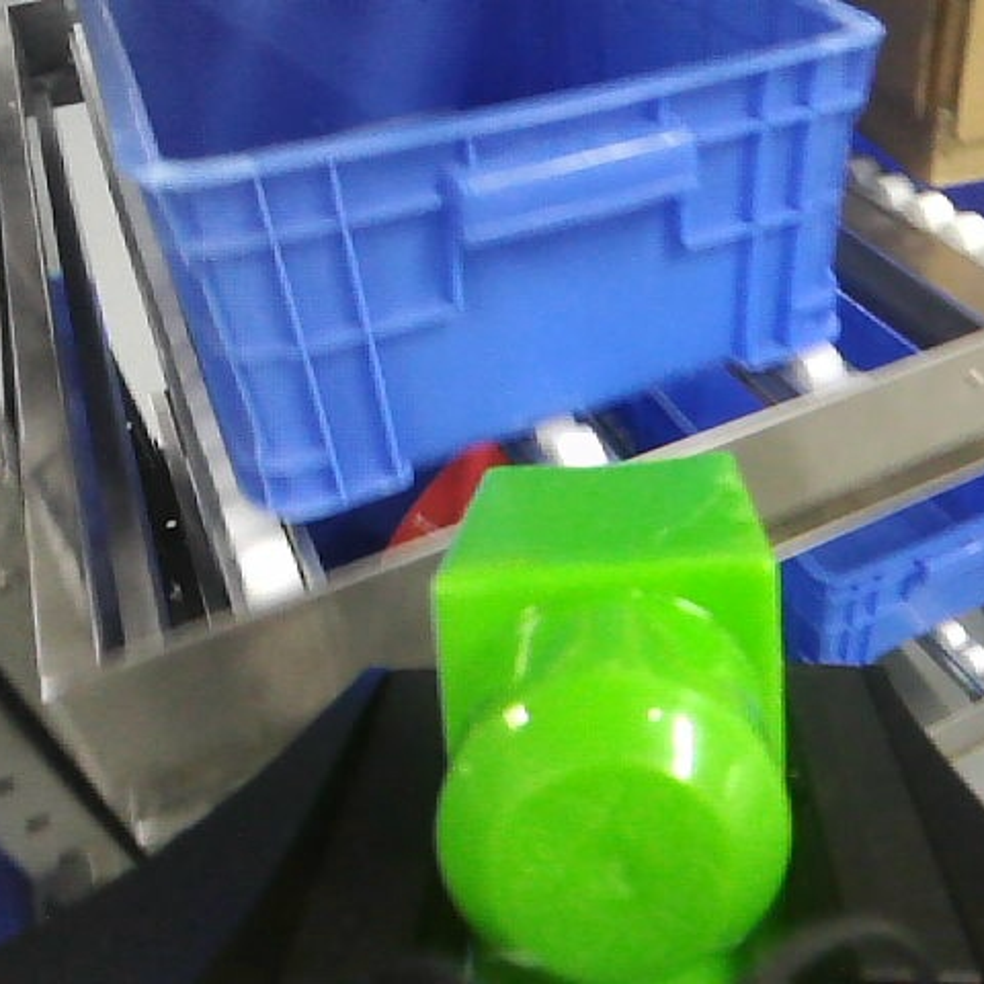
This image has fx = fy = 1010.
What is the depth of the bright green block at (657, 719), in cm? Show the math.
True size ≈ 3.3 cm
Opposite edges: (443, 723), (785, 717)
Apparent size = √((785 - 443)² + (723 - 717)²) = 342 px
Distance = focal length × true size / apparent size = 1010 × 3.3 / 342 = 9.7 cm
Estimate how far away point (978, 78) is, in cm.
65.5
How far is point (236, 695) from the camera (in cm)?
42.5
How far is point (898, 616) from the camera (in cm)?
95.2
